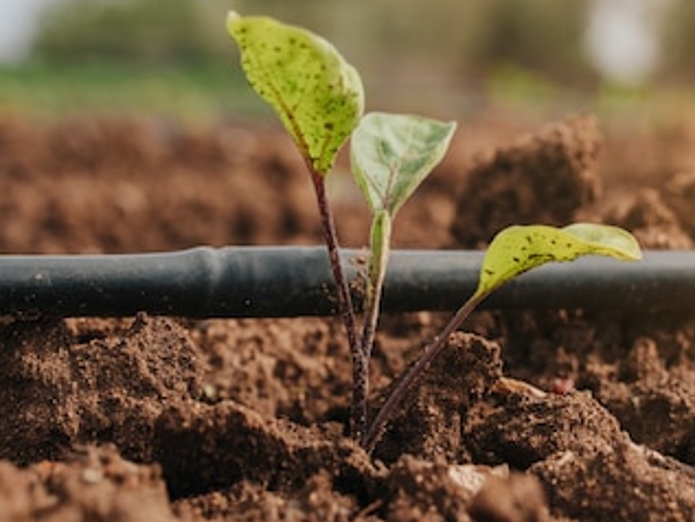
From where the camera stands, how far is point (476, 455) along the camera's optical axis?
144cm

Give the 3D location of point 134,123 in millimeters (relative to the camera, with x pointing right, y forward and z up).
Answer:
(-1831, 8938, 1181)

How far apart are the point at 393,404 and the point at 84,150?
539 cm

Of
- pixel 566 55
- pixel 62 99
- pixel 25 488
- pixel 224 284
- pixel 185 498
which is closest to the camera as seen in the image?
pixel 25 488

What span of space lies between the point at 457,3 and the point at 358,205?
31.9 meters

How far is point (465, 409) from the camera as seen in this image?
1.48 metres

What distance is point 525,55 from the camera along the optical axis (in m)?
34.0

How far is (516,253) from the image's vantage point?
1.31 metres

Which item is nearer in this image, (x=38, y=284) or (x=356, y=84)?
(x=356, y=84)

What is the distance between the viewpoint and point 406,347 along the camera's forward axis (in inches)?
72.8

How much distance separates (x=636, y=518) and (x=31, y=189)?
12.8 ft

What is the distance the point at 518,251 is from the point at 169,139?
22.5 feet

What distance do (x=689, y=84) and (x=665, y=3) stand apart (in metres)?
8.47

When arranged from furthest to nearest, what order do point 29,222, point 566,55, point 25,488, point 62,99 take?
1. point 566,55
2. point 62,99
3. point 29,222
4. point 25,488

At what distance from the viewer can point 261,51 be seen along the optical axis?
121 cm

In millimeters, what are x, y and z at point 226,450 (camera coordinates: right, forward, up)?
(-154, 1322, -242)

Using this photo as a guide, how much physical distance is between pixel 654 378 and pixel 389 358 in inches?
17.7

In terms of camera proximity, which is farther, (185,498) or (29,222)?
(29,222)

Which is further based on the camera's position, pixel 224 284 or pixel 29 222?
pixel 29 222

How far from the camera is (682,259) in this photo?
1770 millimetres

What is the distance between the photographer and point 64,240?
12.0 feet

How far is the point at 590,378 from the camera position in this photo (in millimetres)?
1693

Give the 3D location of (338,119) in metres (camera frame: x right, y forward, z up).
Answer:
(-0.01, 1.29, 0.18)
